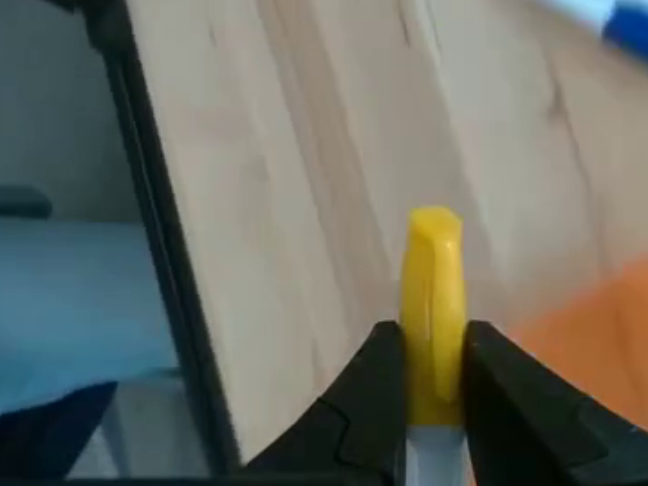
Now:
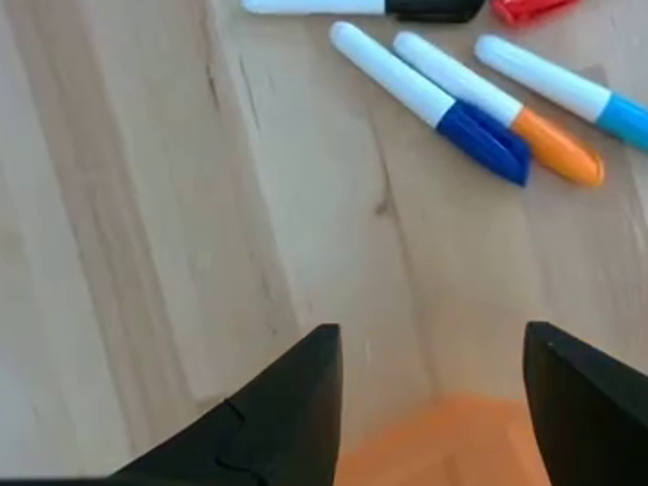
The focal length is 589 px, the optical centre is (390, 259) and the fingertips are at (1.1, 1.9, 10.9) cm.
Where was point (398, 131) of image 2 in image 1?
[566, 43]
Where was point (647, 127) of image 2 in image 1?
out of view
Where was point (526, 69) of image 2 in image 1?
out of view
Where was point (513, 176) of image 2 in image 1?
out of view
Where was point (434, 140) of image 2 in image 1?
[602, 46]
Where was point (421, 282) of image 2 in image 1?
[592, 174]
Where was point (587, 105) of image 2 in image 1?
out of view
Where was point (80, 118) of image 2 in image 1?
[305, 66]
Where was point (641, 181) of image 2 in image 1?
out of view
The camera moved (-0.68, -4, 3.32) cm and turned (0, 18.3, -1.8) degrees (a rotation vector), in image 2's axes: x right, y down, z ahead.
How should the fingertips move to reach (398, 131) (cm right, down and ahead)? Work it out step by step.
In image 1: (566, 43)
Lens distortion: small
Corrected for the turn = (566, 43) rotated by (0, -18.3, 1.8) degrees = (379, 55)
Disparity in y = 55 − 131 = -76 px
Pixels from centre = 55 − 259 = -204 px
Depth = (focal length × move down − pixels from centre × move ahead) / disparity = (589 × (-4) − (-204) × 3.32) / (-76) = (-2356 − (-677.28)) / (-76) = -1678.72 / (-76) = 22.1 cm
Right of the camera = (x − centre x) × depth / focal length = (398 − 390) × 22.1 / 589 = 0.3 cm
Down from the camera = (y − centre y) × depth / focal length = (131 − 259) × 22.1 / 589 = -4.8 cm
Offset = (right, down, depth) − fingertips = (0.3, -4.8, 22.1) − (1.1, 1.9, 10.9) = (-0.8, -6.7, 11.2) cm
Between the fingers? no
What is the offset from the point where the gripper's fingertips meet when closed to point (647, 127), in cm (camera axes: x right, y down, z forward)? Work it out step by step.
In image 1: out of view, so can't triangulate
Depth by eye ≈ 20.6 cm
Right of the camera = (x − centre x) × depth / focal length = (647 − 390) × 20.6 / 589 = 9.0 cm
Down from the camera = (y − centre y) × depth / focal length = (127 − 259) × 20.6 / 589 = -4.6 cm
Offset = (right, down, depth) − fingertips = (9.0, -4.6, 20.6) − (1.1, 1.9, 10.9) = (7.9, -6.5, 9.7) cm
Between the fingers? no
